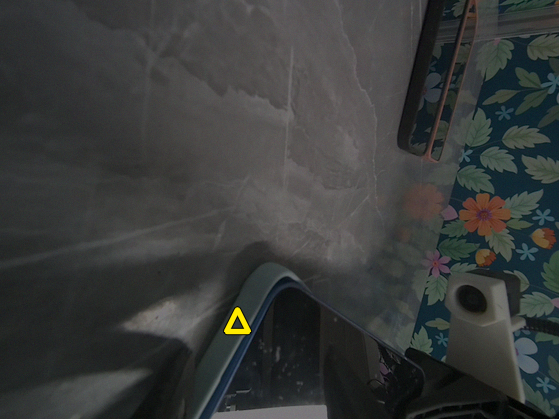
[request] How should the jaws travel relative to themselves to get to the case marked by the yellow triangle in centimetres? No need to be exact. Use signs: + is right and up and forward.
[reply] [-1, +1, +1]
